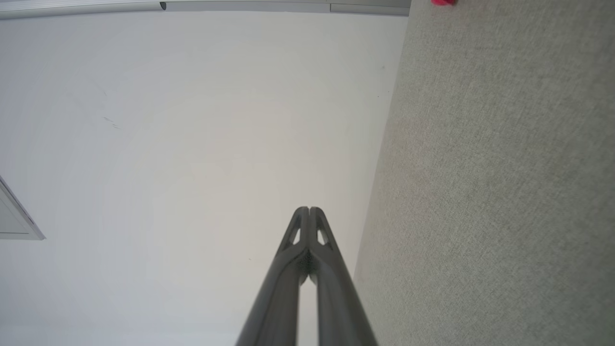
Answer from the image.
<question>Are the camera and the spot at x=293, y=133 more than 300 mm apart?
Options: Yes | No</question>
<answer>Yes</answer>
<question>Estimate the distance from the camera to the spot at x=79, y=207.
Options: 85 mm | 306 mm | 579 mm | 162 mm</question>
<answer>579 mm</answer>
<question>Report the depth value at the spot at x=130, y=95.
Options: 2143 mm | 1029 mm | 237 mm | 494 mm</question>
<answer>494 mm</answer>
